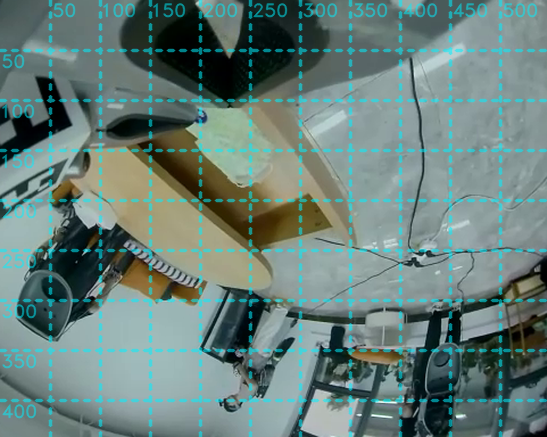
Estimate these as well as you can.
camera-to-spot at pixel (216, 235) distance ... 0.26 metres.
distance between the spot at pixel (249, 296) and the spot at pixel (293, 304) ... 0.61 metres.
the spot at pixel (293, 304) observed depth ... 2.31 metres.
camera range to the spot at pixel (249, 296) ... 2.31 metres.
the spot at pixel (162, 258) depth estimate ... 1.29 metres.
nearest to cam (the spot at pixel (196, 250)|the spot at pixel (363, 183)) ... The spot at pixel (196, 250).
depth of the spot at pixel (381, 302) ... 1.55 metres.
